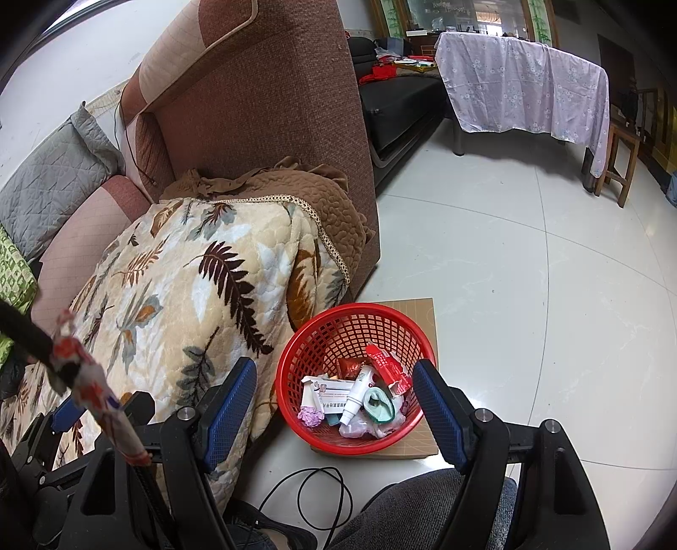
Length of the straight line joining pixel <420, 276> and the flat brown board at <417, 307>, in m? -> ~0.25 m
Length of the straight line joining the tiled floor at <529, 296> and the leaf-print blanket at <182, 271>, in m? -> ~0.87 m
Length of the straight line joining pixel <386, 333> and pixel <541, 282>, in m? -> ~0.64 m
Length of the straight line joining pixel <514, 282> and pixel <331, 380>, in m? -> ~0.65 m
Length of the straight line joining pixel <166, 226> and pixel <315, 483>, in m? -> ~0.71 m
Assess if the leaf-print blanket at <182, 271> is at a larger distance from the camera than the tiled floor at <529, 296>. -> No
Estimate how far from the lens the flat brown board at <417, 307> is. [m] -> ~0.55 m
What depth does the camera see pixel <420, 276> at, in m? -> ~0.77 m
